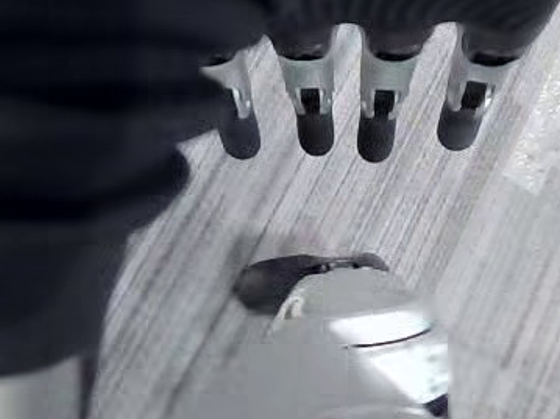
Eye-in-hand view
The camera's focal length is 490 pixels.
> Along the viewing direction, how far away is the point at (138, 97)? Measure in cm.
5.8
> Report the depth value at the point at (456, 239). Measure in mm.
633
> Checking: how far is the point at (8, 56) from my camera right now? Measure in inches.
1.9
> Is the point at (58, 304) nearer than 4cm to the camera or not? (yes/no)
no
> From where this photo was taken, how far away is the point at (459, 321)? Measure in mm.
620
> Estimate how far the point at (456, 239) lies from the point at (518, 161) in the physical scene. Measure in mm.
137
